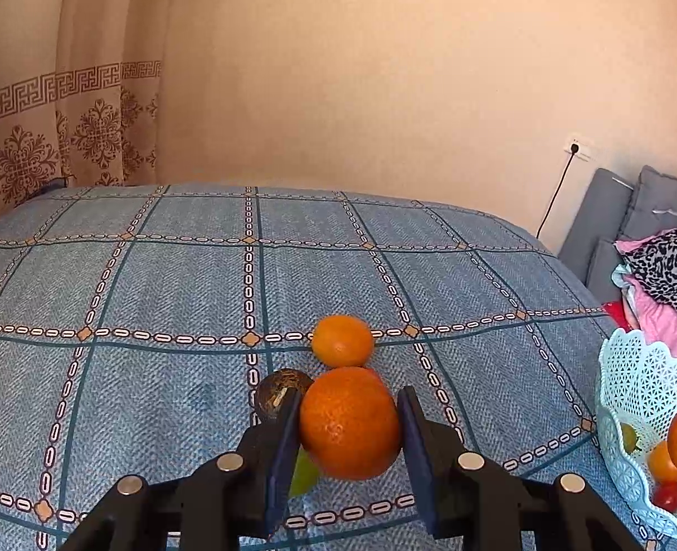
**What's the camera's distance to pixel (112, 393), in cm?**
Somewhere near 16.8 cm.

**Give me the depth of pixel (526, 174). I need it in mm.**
Approximately 1171 mm.

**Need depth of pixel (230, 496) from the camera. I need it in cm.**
Its depth is about 6.5 cm.

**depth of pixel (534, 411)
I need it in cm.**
It's 21.7 cm away.

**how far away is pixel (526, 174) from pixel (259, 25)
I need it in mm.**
Straight line: 1083 mm.

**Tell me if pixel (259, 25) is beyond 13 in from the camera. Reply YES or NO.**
YES

